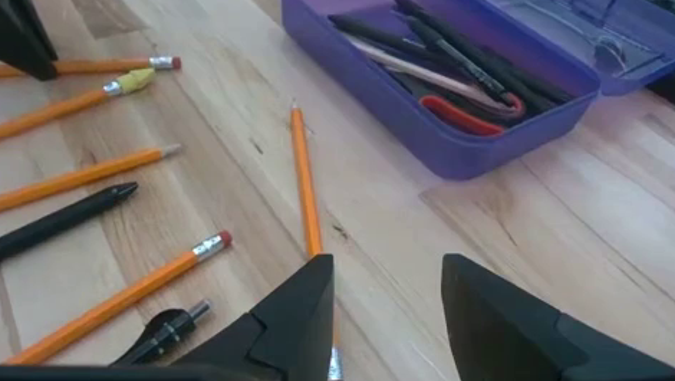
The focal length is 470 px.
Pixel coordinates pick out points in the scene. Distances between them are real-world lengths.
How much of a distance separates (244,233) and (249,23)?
0.21 m

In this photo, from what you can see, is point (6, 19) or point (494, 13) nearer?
point (6, 19)

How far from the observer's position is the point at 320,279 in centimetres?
8.9

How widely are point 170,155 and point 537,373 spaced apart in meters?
0.24

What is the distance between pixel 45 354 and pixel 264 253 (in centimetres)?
9.7

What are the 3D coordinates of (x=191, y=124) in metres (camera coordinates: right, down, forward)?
(-0.088, -0.040, 0.285)

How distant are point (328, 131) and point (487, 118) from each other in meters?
0.10

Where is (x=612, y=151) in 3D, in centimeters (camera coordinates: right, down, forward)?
(18.6, -2.6, 31.1)

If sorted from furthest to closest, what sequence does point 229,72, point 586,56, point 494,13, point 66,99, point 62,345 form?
point 586,56 > point 494,13 > point 229,72 > point 66,99 > point 62,345

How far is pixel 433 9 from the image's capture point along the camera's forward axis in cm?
40.5

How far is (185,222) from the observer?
23.5cm

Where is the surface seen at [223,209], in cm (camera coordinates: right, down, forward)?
(-5.9, 1.0, 24.3)

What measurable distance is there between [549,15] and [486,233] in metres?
0.28

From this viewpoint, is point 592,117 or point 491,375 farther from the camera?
point 592,117

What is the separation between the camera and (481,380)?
0.08 m

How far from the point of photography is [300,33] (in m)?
0.34

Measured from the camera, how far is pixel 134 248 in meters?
0.22

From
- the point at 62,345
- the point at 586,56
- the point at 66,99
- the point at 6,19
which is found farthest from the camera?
the point at 586,56

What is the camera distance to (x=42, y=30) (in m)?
0.29

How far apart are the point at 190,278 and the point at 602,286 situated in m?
0.20

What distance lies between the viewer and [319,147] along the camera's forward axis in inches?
11.14

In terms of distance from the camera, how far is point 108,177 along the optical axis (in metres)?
0.25
